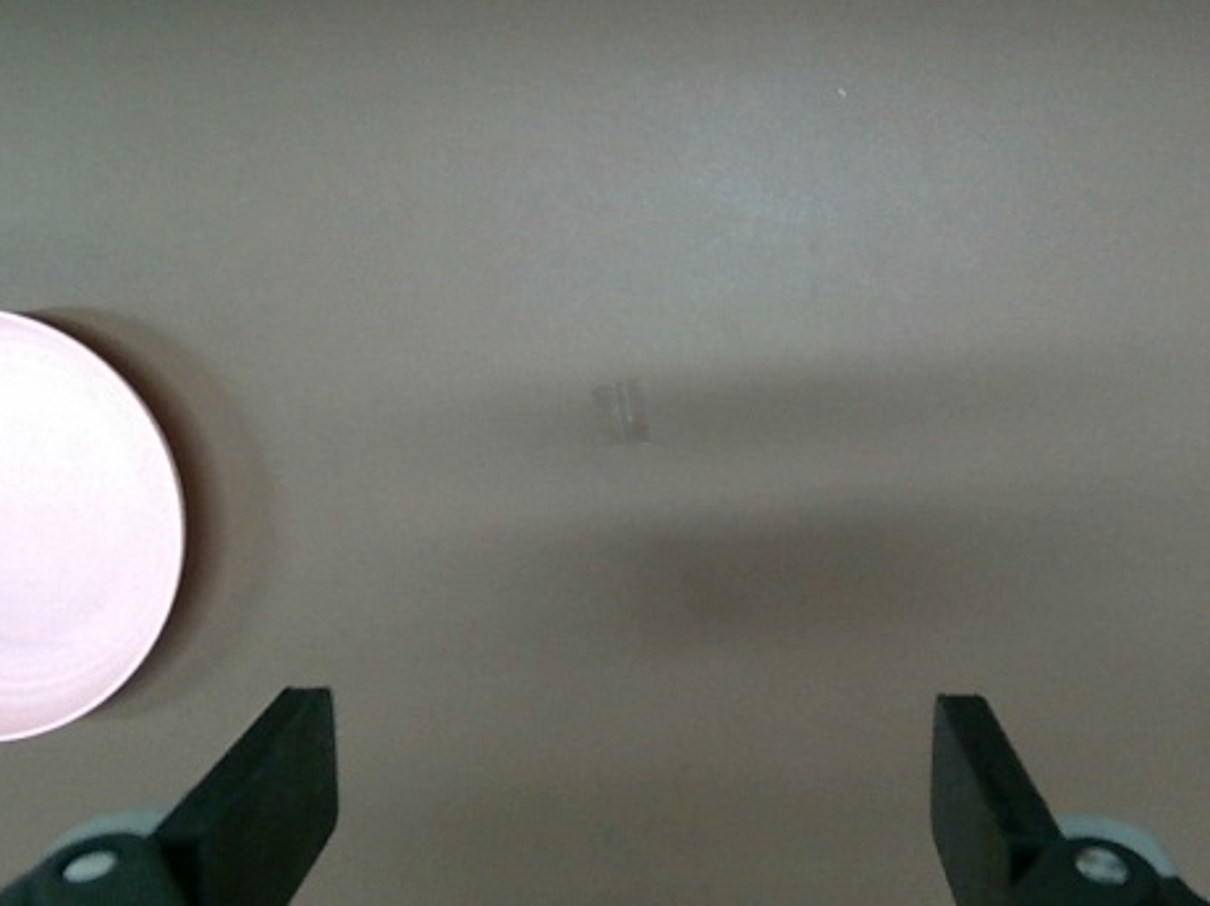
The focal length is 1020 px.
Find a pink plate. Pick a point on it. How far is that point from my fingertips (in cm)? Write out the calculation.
Where the fingertips would meet: at (638, 714), depth ≈ 16.4 cm
Pink plate: at (17, 475), depth ≈ 47.4 cm
Ahead = object depth − fingertip depth = 47.4 − 16.4 = 31.0 cm
Right of the fingertips ≈ -31.3 cm
Down from the fingertips ≈ 0.6 cm
Distance = √(ahead² + right² + down²) = √(31.0² + (-31.3)² + 0.6²) = 44.1 cm
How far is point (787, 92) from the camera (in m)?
0.449
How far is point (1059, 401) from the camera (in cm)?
44.8
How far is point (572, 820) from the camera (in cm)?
47.2
